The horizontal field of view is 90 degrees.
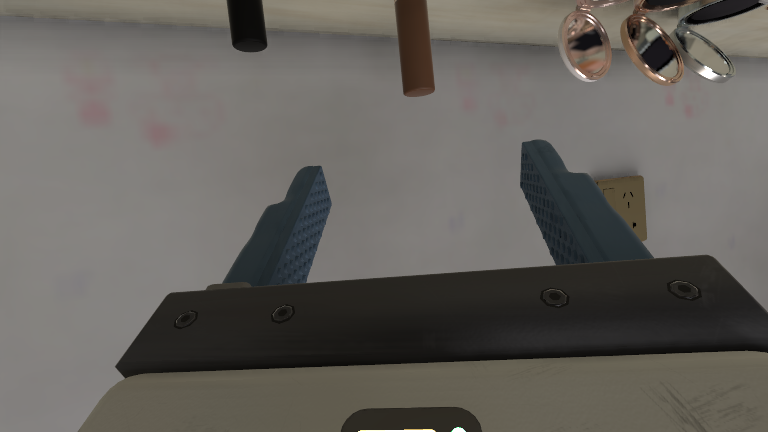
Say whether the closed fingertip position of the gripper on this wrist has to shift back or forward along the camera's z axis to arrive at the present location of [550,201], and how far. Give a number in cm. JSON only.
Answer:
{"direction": "back", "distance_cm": 4.5}

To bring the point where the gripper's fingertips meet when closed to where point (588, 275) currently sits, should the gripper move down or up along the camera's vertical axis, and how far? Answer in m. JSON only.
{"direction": "down", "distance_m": 0.028}

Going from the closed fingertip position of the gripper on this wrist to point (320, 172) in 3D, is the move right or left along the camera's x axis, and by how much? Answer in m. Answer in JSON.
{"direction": "left", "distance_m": 0.041}

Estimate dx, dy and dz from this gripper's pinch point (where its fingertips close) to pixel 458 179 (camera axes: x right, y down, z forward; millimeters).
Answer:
(63, -21, 243)

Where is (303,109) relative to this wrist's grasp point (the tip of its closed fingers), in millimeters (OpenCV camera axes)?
(-87, -77, 181)

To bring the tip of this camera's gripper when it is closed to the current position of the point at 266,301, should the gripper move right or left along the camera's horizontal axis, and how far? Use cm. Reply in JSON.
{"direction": "left", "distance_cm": 3.9}

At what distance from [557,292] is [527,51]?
17.27 inches

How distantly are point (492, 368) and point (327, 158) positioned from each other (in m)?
0.31

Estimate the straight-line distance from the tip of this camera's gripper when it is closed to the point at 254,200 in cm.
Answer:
20.9

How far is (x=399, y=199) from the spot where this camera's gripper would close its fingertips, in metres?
0.22

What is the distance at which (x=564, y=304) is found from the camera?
0.07m

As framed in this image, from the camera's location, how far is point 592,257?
0.09m

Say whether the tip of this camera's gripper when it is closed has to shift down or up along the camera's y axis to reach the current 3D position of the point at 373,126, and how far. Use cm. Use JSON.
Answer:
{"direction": "up", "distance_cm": 6.8}

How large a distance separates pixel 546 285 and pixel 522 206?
1.281ft

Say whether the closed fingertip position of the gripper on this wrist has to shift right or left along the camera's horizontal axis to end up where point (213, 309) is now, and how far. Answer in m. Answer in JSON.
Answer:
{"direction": "left", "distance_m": 0.050}

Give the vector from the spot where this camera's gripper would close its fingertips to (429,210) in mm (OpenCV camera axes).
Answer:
(31, 12, 231)

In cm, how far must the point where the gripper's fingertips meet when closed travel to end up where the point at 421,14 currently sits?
12.8

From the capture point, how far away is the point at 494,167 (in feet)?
1.39

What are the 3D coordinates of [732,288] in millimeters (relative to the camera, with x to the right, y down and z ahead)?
(57, 12, 64)

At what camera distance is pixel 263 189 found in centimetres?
33.2
